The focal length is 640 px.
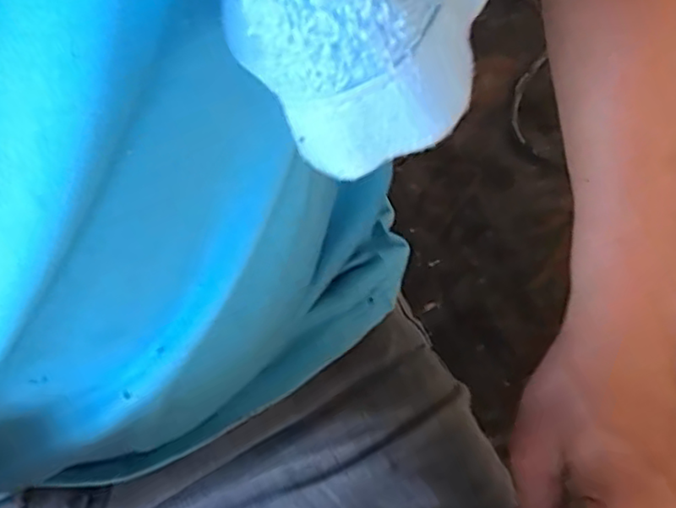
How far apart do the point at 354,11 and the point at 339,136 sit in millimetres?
28

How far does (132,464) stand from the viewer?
290 millimetres

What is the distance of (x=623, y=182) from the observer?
0.821ft

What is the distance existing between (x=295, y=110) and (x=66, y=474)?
216mm

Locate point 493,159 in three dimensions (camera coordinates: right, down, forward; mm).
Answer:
(137, -83, 546)

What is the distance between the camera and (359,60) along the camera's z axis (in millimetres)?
124

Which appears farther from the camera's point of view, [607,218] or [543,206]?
[543,206]

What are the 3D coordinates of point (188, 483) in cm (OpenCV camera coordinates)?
(-6.5, 10.3, 29.9)

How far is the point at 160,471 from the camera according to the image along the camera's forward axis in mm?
298

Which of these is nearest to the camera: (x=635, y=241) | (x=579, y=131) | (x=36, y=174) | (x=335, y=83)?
(x=335, y=83)

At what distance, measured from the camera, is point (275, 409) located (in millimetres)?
317

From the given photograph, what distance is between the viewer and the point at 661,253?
250 millimetres

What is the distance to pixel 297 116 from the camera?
14.0cm

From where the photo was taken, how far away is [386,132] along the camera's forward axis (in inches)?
5.33

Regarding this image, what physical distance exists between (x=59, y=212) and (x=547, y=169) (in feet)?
1.429

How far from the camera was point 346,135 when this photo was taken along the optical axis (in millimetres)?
136

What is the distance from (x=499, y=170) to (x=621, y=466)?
35.3 centimetres

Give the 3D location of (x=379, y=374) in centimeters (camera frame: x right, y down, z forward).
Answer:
(2.4, 6.4, 34.1)

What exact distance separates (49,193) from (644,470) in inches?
8.57

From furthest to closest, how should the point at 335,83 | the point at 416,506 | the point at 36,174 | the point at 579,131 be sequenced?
the point at 416,506 > the point at 579,131 > the point at 36,174 > the point at 335,83

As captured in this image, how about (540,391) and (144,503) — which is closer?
(540,391)

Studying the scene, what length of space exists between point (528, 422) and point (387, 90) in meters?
0.179

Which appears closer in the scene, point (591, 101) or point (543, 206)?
point (591, 101)
